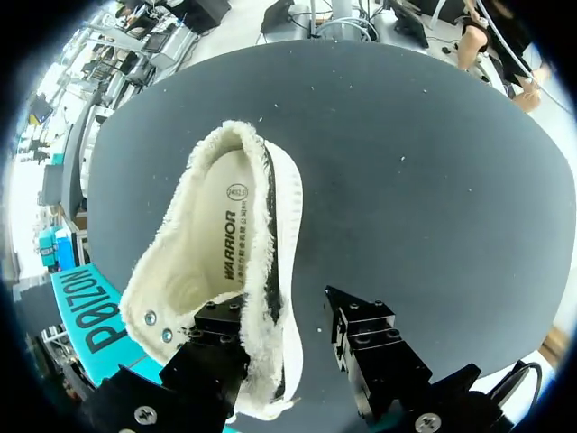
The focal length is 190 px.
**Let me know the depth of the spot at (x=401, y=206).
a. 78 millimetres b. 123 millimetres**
b

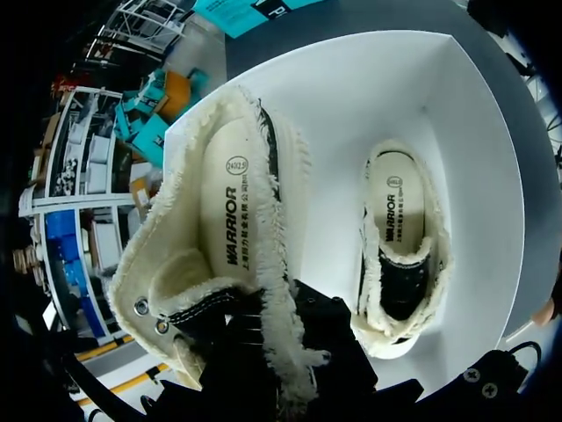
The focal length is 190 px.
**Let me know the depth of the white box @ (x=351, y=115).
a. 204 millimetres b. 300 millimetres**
a

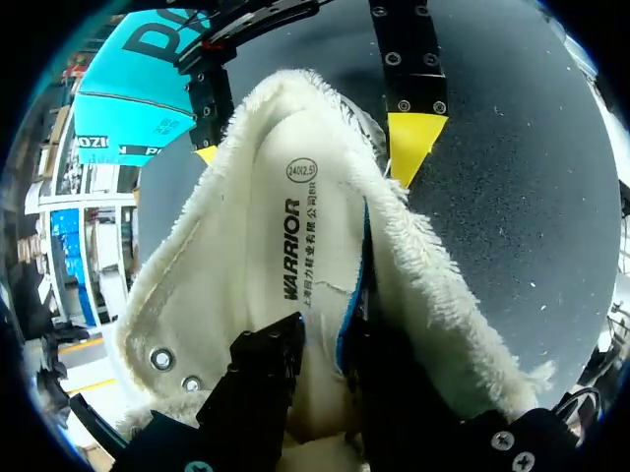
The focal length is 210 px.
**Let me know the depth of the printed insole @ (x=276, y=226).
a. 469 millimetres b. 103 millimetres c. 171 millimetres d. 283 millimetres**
b

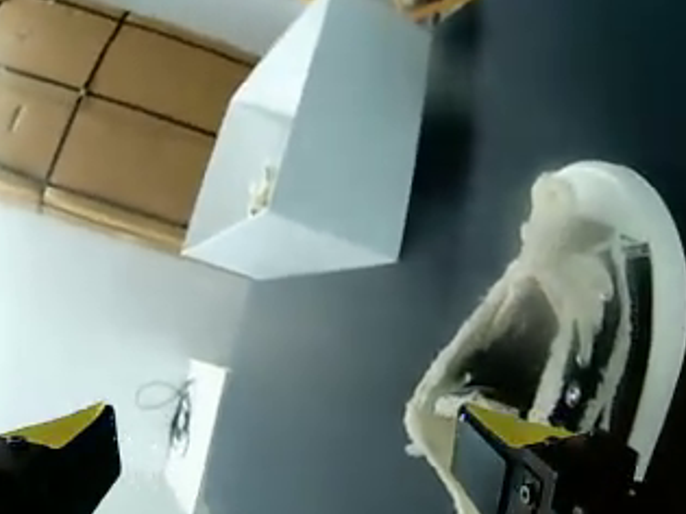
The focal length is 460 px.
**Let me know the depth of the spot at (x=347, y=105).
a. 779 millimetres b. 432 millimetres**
b

